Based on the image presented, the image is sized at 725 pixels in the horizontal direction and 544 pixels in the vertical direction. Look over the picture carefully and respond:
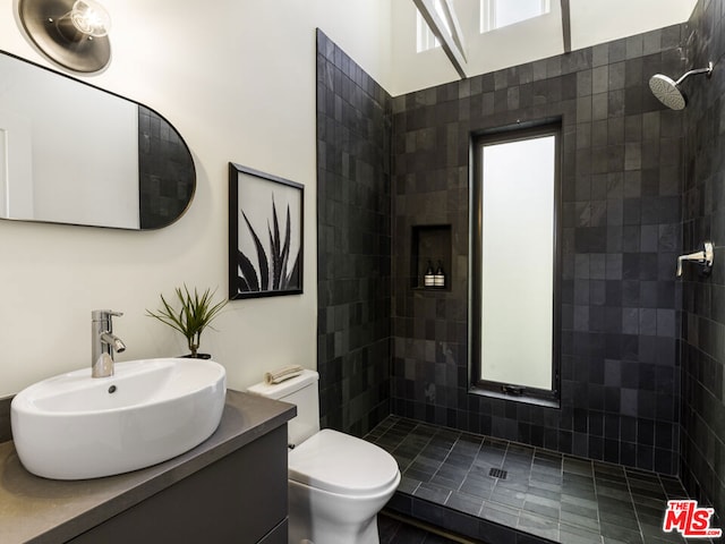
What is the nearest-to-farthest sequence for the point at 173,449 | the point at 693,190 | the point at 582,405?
the point at 173,449, the point at 693,190, the point at 582,405

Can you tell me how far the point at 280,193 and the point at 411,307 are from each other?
55.3 inches

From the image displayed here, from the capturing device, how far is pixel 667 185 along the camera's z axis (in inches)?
81.1

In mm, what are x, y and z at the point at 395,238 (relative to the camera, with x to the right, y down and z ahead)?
(262, -262, 2873)

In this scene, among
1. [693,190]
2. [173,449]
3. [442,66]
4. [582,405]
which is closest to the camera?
[173,449]

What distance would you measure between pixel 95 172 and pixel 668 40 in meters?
2.88

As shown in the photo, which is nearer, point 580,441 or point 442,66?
point 580,441

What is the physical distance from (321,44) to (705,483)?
2950mm

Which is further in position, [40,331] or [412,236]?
[412,236]

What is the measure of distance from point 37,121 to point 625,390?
2929mm

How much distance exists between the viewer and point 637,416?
2143 millimetres

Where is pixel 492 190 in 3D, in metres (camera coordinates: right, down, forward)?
(0.94, -0.59, 2.65)

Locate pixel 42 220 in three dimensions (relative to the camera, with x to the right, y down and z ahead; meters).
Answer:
(-0.89, -0.14, 1.02)

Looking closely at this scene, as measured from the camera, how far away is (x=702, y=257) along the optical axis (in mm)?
1643

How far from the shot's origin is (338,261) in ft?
7.55

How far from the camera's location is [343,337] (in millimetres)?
2355

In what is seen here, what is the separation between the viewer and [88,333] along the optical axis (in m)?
1.14

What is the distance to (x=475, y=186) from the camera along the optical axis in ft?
8.82

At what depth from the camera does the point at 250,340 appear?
171 centimetres

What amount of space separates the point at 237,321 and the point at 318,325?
1.96ft

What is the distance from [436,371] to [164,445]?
2.15 meters

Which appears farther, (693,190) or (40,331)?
(693,190)

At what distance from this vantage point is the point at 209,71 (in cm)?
149
